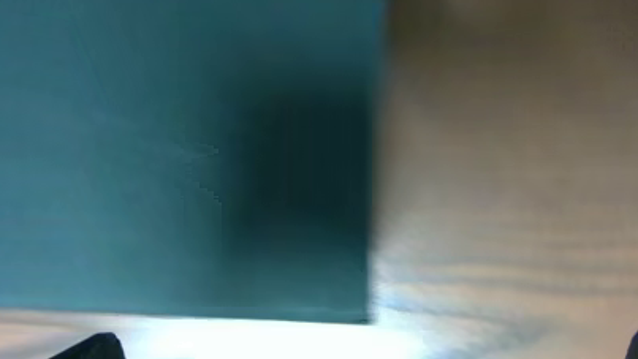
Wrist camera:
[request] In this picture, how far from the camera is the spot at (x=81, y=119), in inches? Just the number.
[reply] 5.5
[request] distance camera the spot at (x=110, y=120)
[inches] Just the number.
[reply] 5.5
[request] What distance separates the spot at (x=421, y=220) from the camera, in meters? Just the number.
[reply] 0.215
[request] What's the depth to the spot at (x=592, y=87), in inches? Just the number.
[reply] 8.1
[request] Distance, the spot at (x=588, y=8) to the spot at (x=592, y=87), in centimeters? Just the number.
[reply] 3.3
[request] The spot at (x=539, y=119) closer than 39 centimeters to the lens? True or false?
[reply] True
